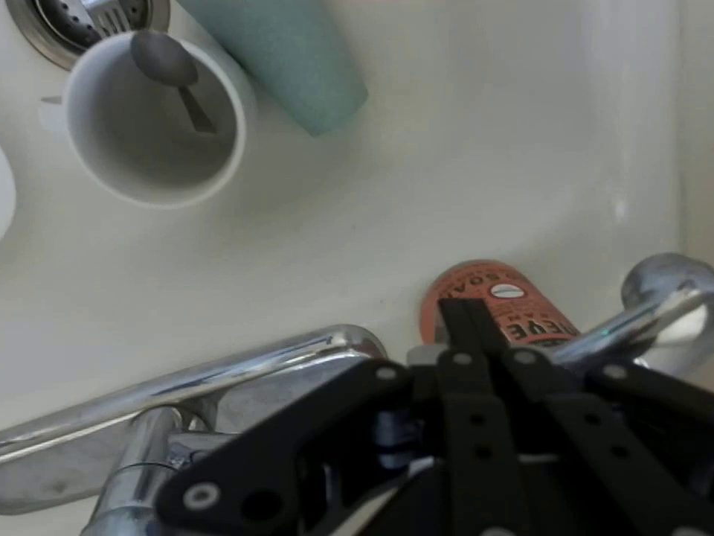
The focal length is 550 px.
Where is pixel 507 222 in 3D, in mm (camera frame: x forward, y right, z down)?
(316, 88, -26)

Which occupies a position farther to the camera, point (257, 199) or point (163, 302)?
point (257, 199)

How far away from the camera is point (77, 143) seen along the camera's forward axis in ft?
1.01

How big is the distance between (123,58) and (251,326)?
165 millimetres

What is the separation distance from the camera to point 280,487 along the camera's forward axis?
88mm

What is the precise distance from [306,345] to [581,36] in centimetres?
22.5

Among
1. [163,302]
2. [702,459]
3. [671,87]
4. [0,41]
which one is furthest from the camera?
[0,41]

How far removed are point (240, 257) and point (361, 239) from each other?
0.10 m

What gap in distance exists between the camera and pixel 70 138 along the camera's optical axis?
0.30 meters

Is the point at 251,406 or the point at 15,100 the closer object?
the point at 251,406

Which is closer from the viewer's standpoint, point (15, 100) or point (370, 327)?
point (370, 327)

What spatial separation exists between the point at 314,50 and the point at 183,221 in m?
0.18

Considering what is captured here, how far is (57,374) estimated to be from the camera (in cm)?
32.9

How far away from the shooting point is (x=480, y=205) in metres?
0.33

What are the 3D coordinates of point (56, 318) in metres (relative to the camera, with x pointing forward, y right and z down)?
(0.462, -0.252, 0.042)

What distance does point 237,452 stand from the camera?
9.5cm

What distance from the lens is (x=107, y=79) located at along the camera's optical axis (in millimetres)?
316

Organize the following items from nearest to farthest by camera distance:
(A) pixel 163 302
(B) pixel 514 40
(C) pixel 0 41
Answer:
(B) pixel 514 40 → (A) pixel 163 302 → (C) pixel 0 41

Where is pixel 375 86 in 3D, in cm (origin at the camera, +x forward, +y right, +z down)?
(43.8, 1.5, -14.5)

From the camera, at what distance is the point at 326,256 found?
35.3 cm

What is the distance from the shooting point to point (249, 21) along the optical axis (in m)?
0.35

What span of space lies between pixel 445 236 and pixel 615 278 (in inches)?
4.12

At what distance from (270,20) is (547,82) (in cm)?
17.9
